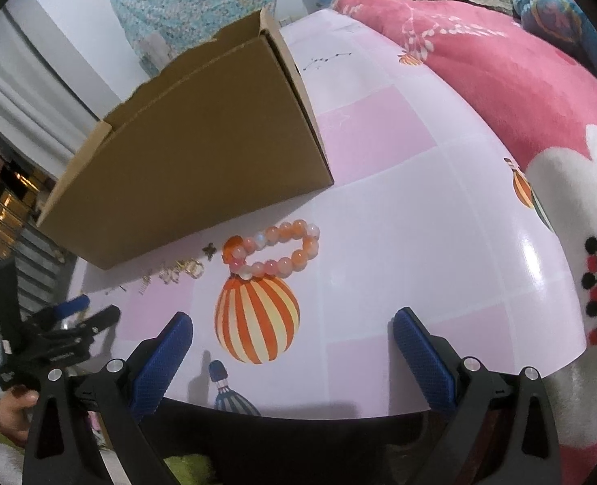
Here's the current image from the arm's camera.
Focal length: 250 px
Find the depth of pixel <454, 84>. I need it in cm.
16.5 cm.
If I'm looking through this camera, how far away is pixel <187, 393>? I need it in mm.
138 mm.
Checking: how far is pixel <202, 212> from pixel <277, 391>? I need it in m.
0.138 m.
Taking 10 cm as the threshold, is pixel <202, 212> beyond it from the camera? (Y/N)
Y.
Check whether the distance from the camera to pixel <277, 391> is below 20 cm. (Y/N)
Y.
